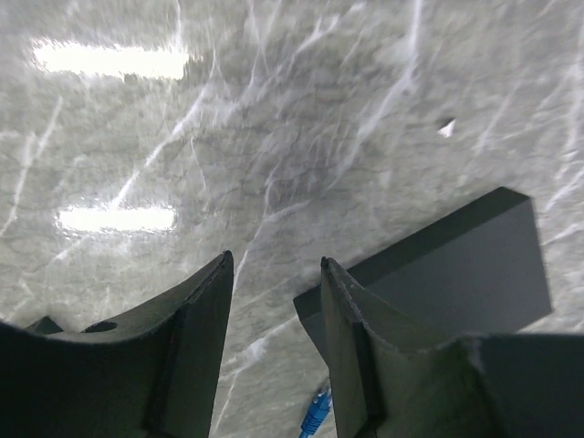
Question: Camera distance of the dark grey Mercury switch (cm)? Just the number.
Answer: 22.4

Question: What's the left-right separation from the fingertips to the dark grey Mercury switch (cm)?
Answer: 11.7 to the right

